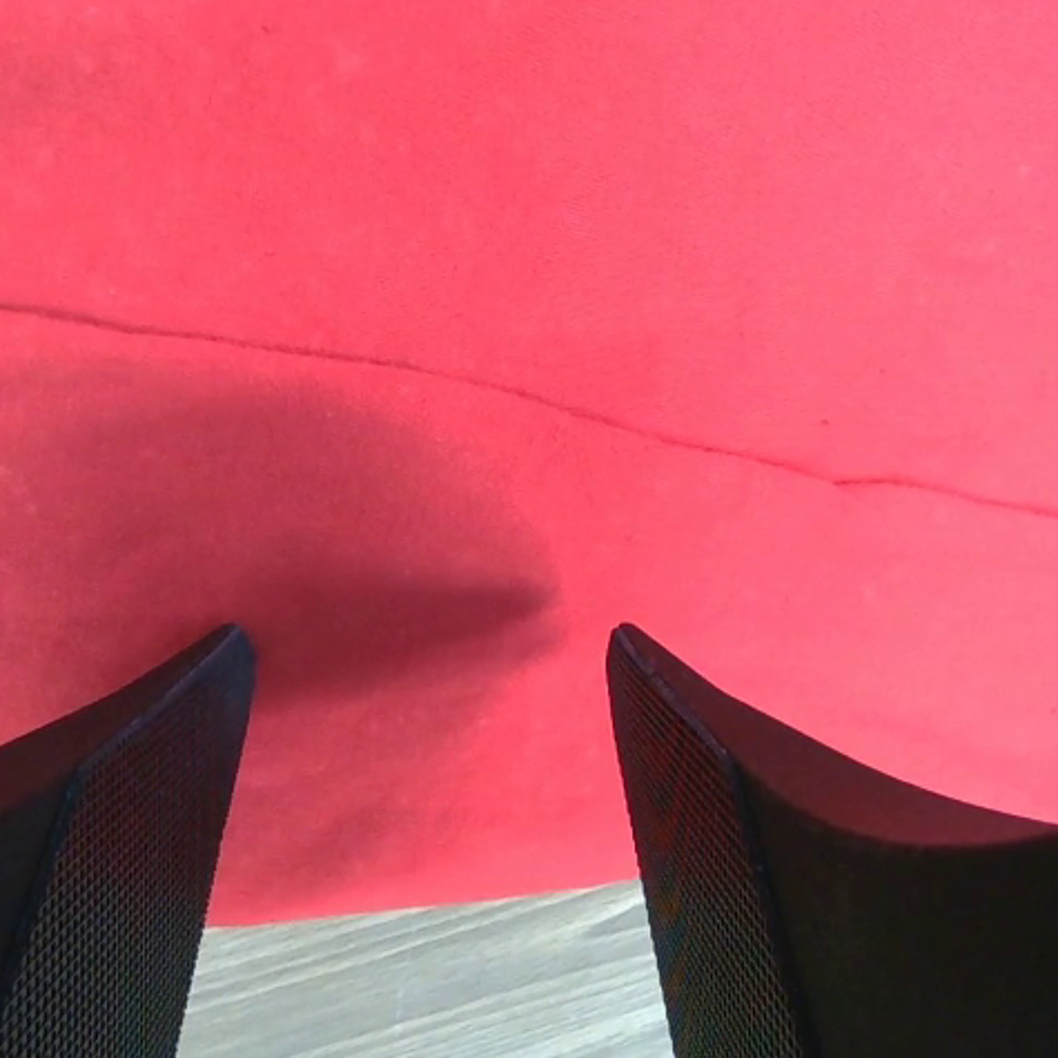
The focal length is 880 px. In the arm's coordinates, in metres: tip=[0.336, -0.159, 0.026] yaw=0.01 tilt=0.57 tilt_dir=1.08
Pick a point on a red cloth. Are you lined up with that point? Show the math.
Red cloth: at (422, 335)
Spot straight below the gripper: (406, 613)
Error right in the image ~ 0.004 m
Error up in the image ~ 0.051 m
Image right, in the arm's axes = (cos(yaw), sin(yaw)) = (cos(0.01), sin(0.01)) = (1.000, 0.010)
Image up, in the arm's axes = (-sin(yaw), cos(yaw)) = (-0.010, 1.000)
Move = error right * image right + error up * image up = 0.004 * (1.000, 0.010) + 0.051 * (-0.010, 1.000) = (0.003, 0.051) m
Goal = tip + move = (0.336, -0.159) + (0.003, 0.051) = (0.339, -0.108) m
Length of the move = sqrt(0.003**2 + 0.051**2) = 0.051 m
Lined up (within 0.02 m)? 0.051 >= 0.02, so no
